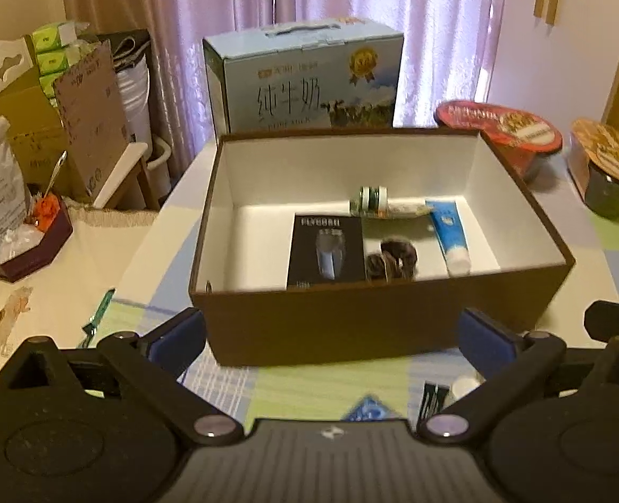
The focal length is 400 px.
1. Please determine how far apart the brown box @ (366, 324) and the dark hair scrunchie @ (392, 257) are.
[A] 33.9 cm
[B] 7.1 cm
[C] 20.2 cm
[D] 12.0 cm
D
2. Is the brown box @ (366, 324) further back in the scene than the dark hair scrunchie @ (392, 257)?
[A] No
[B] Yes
A
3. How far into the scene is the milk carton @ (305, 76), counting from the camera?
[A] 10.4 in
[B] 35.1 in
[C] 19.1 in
C
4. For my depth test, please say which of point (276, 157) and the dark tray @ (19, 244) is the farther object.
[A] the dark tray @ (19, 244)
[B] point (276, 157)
A
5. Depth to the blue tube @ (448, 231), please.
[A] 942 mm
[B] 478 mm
B
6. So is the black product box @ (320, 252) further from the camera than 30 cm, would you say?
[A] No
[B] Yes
B
